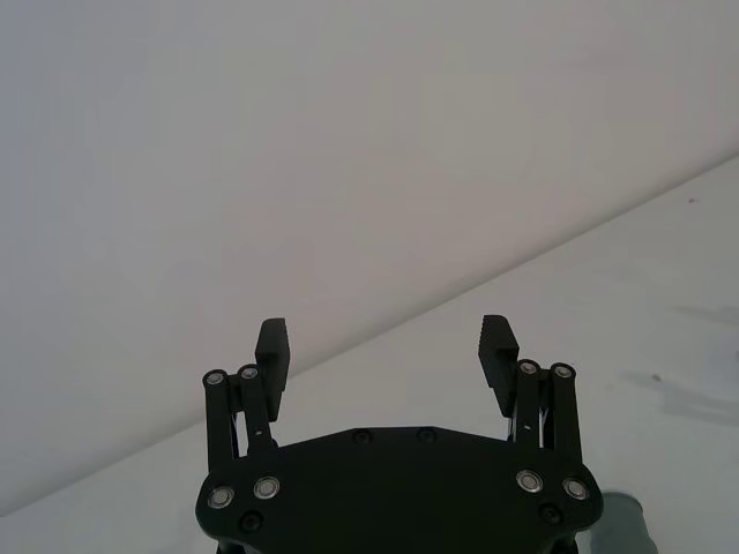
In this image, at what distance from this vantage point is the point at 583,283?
1.190 feet

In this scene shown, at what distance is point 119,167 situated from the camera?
10.16 inches

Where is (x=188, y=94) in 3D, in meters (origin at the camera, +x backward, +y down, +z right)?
(-0.255, -0.104, -0.101)

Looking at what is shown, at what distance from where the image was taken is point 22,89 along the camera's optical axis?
22.5 centimetres

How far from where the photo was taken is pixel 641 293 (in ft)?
1.122

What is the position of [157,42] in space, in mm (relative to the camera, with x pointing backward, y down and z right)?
(-239, -126, -112)

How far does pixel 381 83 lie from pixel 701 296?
0.280 m

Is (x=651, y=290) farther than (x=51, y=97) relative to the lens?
Yes

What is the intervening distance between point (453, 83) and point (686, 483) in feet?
0.953

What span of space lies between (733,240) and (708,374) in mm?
194

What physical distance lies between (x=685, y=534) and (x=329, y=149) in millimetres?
281

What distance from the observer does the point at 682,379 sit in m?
0.268

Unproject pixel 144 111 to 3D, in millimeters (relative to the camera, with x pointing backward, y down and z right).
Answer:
(-250, -93, -124)

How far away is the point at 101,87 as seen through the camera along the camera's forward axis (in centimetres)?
23.7

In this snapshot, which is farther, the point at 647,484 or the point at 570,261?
the point at 570,261

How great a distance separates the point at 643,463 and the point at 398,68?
0.916ft

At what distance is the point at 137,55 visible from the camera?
238 mm

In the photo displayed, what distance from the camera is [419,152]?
350 millimetres

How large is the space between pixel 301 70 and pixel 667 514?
30.3 cm

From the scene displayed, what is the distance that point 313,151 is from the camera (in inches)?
11.88
